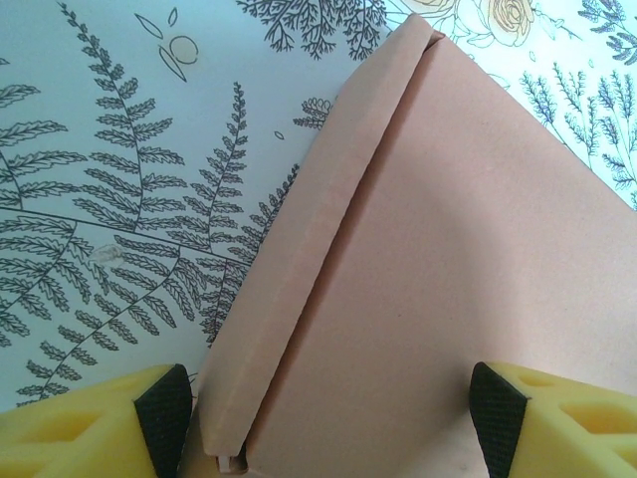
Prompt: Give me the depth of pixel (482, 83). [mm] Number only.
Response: 92

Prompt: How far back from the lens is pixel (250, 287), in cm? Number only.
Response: 9.6

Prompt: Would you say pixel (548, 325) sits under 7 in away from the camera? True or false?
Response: True

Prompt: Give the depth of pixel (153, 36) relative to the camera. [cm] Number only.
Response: 10.0

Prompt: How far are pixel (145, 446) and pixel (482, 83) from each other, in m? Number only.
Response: 0.107

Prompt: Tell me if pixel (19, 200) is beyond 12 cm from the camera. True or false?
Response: False

